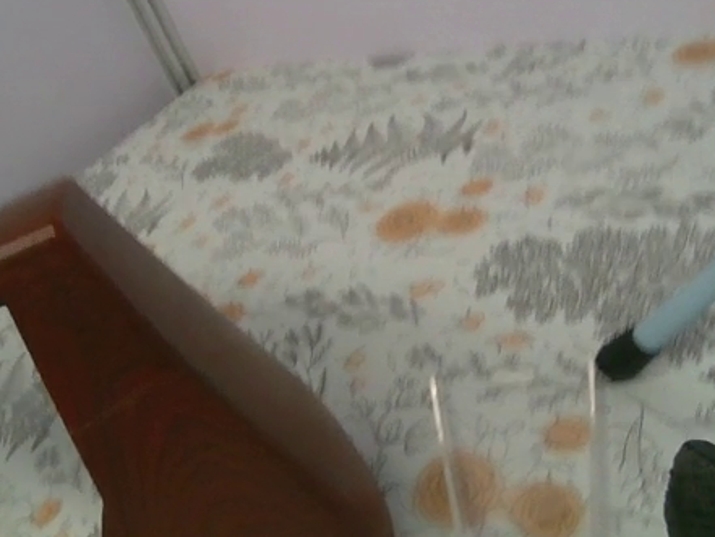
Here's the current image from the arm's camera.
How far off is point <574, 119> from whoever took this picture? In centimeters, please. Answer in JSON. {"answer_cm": 52.4}
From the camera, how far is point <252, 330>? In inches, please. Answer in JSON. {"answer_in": 17.9}
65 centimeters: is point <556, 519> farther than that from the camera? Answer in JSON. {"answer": false}
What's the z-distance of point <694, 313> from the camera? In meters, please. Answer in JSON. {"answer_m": 0.296}
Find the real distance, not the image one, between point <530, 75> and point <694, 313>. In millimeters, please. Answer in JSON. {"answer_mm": 355}
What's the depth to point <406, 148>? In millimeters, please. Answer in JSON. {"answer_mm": 576}
